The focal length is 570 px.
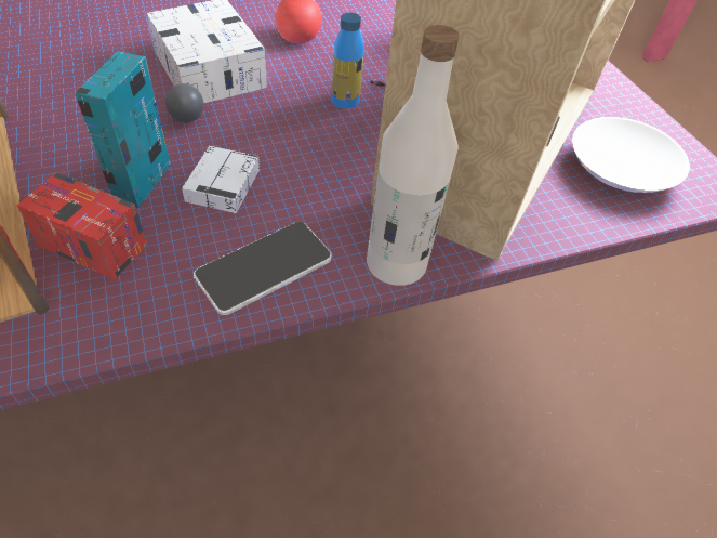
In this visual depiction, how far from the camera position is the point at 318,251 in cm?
71.4

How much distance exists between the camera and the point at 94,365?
0.600 metres

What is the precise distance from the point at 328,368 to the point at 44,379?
33.50 inches

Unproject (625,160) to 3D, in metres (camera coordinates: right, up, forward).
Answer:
(0.397, 0.161, 0.878)

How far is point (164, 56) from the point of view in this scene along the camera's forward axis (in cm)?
91.4

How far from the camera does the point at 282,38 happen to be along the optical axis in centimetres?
104.3

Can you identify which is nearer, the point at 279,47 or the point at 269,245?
the point at 269,245

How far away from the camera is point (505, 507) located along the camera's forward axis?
121.5 cm

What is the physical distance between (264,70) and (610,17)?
53.4 centimetres

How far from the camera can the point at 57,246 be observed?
672 mm

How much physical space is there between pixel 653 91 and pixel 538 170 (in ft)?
5.757

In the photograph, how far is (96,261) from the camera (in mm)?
656

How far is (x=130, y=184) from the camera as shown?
71.7 cm

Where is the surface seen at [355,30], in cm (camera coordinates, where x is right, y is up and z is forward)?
(-0.6, 34.4, 83.1)

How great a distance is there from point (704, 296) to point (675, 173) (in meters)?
0.951

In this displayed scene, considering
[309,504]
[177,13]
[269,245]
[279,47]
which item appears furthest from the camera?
[309,504]
